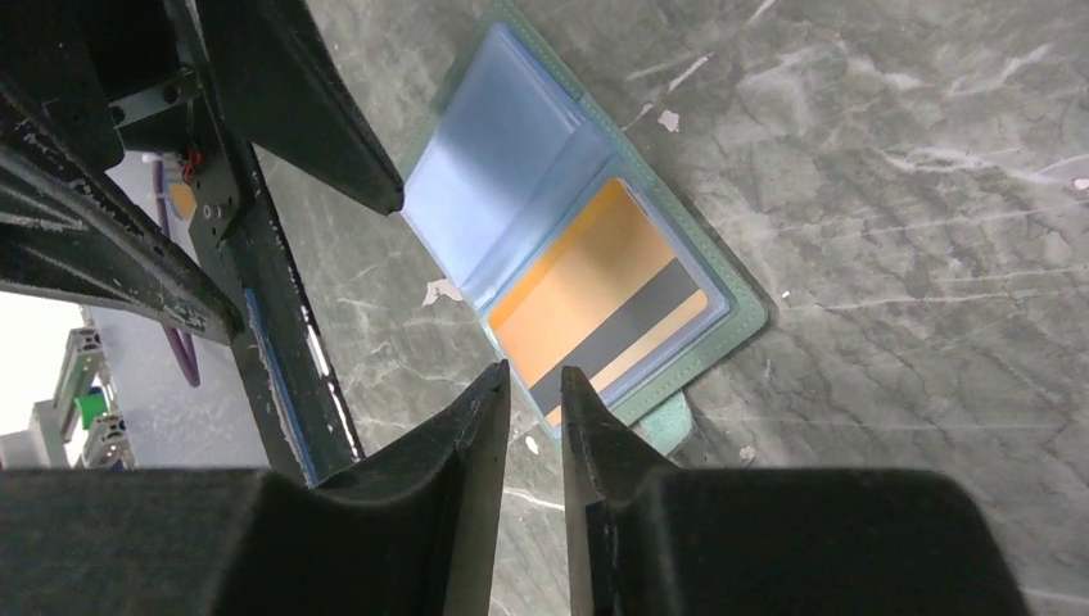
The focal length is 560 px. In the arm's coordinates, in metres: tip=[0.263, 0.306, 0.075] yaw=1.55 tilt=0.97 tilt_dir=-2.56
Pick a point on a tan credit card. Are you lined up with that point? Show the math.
Tan credit card: at (606, 295)
Spot straight below the gripper: (640, 345)
Gap right in the image ≈ -0.013 m
Gap up in the image ≈ 0.017 m
Image right, in the arm's axes = (cos(yaw), sin(yaw)) = (cos(1.55), sin(1.55)) = (0.021, 1.000)
Image up, in the arm's axes = (-sin(yaw), cos(yaw)) = (-1.000, 0.021)
Move = gap right × image right + gap up × image up = -0.013 × (0.021, 1.000) + 0.017 × (-1.000, 0.021) = (-0.017, -0.013) m
Target = tip + move = (0.263, 0.306) + (-0.017, -0.013) = (0.246, 0.293) m
Distance to move = √((-0.017)² + (-0.013)²) = 0.021 m
Lined up (within 0.02 m)? 0.021 ≥ 0.02, so no
